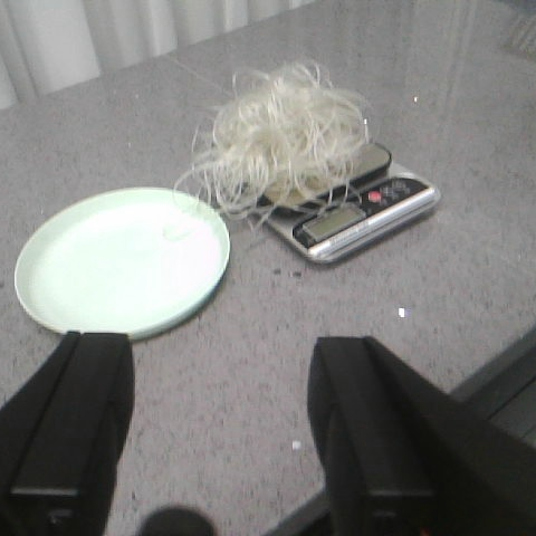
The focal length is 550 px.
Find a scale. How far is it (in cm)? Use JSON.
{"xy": [359, 212], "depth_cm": 48.0}
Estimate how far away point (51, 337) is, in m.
0.430
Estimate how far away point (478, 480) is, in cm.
6.8
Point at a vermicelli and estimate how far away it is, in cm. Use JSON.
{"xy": [285, 135], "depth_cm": 46.0}
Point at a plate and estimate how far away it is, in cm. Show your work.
Position in the image: (123, 261)
Edges: (16, 263), (228, 263)
Size in the image = 228 - 16 = 212 px
Real size ≈ 18.1 cm
Depth = focal length × real size / size in the image = 550 × 18.1 / 212 = 47.0 cm
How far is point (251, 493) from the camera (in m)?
0.330
